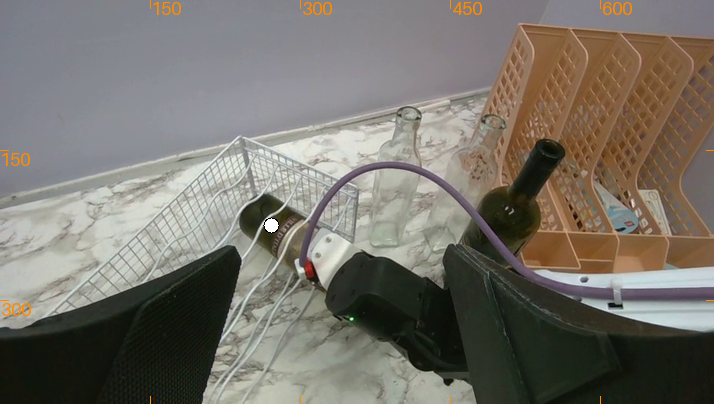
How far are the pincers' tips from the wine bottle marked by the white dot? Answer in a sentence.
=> Right now, the wine bottle marked by the white dot is 0.373 meters from the gripper tips.
